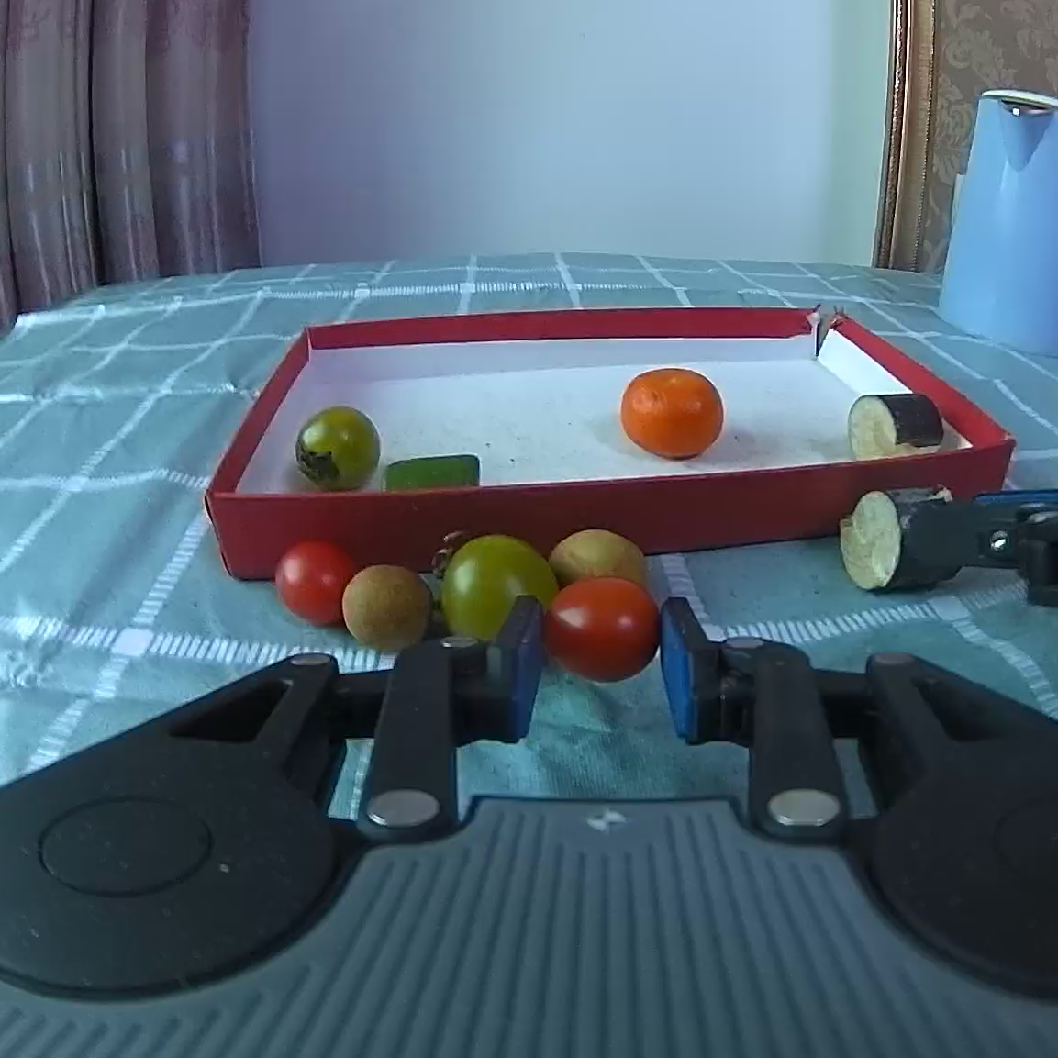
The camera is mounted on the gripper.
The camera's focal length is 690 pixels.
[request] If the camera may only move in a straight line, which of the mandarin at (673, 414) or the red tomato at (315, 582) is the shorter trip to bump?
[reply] the red tomato
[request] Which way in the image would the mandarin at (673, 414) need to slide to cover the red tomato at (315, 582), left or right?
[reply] left
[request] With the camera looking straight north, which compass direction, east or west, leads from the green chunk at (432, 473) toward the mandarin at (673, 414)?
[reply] east
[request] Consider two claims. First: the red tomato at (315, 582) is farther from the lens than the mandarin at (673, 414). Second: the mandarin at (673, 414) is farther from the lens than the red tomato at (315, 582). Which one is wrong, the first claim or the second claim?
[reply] the first claim
